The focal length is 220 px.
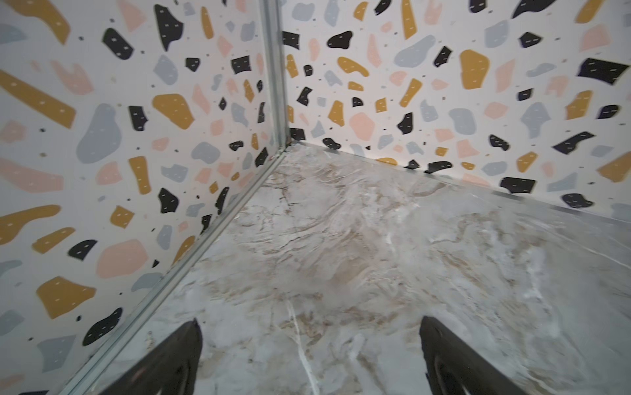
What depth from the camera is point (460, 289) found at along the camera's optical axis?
30.7 cm

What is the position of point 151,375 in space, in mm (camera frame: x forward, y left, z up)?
(64, 47, -46)

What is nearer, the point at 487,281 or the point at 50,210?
the point at 50,210

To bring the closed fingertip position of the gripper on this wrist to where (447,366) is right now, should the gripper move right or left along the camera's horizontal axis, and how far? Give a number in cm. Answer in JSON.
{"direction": "right", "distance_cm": 4.9}

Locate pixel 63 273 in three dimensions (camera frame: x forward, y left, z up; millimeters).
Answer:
(248, 280, -68)

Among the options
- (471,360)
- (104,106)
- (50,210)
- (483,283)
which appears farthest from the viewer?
(483,283)

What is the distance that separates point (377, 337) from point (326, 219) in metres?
0.186

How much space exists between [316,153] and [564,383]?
0.494 m

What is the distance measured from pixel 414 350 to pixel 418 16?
0.459m

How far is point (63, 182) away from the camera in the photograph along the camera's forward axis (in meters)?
0.231

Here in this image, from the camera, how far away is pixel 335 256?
341 mm

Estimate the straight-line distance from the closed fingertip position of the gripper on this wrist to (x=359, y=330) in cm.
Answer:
20.8

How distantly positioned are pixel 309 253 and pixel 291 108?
0.361 m

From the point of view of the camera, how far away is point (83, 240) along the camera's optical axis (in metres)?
0.258

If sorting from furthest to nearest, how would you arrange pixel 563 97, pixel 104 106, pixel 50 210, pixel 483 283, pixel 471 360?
1. pixel 563 97
2. pixel 483 283
3. pixel 104 106
4. pixel 50 210
5. pixel 471 360

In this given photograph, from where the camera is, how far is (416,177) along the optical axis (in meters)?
0.469

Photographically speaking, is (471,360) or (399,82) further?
(399,82)

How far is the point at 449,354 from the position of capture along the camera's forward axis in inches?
2.98

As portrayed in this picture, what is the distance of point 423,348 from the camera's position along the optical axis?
0.093 meters

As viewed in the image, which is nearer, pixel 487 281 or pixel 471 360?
pixel 471 360

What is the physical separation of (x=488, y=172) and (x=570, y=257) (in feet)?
0.609

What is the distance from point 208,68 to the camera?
35.2 cm

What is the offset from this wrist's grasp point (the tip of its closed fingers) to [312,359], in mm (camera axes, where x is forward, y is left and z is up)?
(158, -2, -111)

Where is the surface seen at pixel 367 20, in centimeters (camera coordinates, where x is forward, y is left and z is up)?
(38.2, -9.8, 30.5)

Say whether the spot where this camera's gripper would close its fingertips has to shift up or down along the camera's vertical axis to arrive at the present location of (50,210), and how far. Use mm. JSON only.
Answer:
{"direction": "up", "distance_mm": 50}

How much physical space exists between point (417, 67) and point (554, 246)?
0.358 meters

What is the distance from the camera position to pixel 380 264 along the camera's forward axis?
0.333 m
